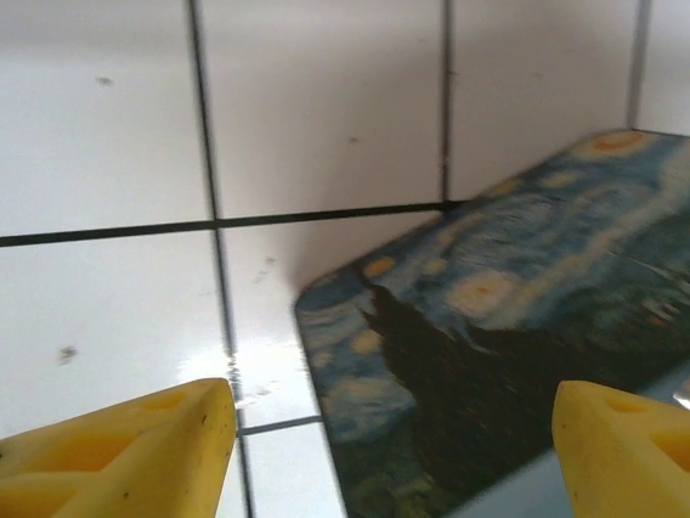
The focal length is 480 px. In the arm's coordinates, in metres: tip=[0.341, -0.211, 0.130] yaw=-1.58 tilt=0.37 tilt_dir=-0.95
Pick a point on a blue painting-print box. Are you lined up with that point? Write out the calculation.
Blue painting-print box: pixel (620, 262)
Where the gripper would land: (306, 243)
Gap right in the image: about 0.083 m
Gap up in the image: about 0.011 m, after correcting for the viewing angle (in raw pixels, the point is below the landing spot)
Image right, in the arm's axes = (cos(yaw), sin(yaw)) = (cos(-1.58), sin(-1.58)) = (-0.009, -1.000)
Image up, in the arm's axes = (-sin(yaw), cos(yaw)) = (1.000, -0.009)
Move = gap right * image right + gap up * image up = 0.083 * (-0.009, -1.000) + 0.011 * (1.000, -0.009) = (0.010, -0.083) m
Target = tip + move = (0.341, -0.211) + (0.010, -0.083) = (0.351, -0.294) m
Length of the move = sqrt(0.010^2 + (-0.083)^2) = 0.084 m
Lined up (within 0.02 m)? 0.084 >= 0.02, so no
